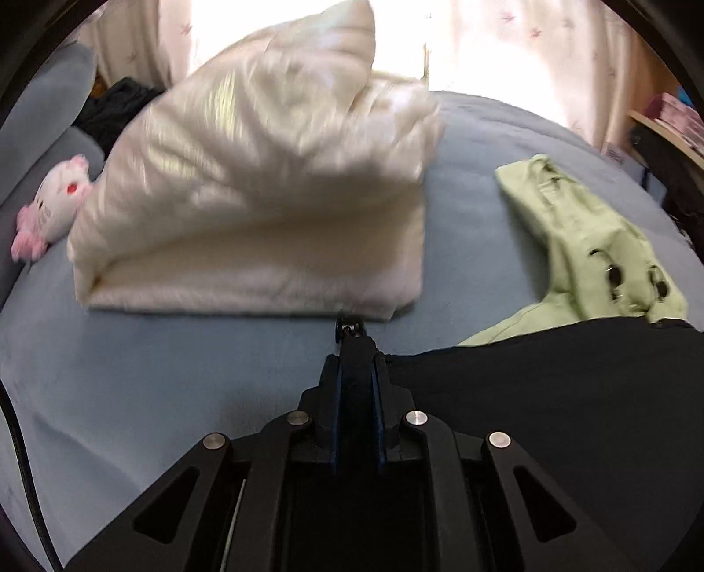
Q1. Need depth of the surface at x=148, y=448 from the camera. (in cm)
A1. It's roughly 9.8 centimeters from the lens.

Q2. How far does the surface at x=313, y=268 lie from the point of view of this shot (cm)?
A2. Around 12.6 centimeters.

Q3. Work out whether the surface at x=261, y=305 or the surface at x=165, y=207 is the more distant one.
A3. I think the surface at x=261, y=305.

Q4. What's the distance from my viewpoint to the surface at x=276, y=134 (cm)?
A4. 7.7 centimeters or so.

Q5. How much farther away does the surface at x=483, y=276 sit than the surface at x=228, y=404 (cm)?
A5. That's about 4.7 centimeters.

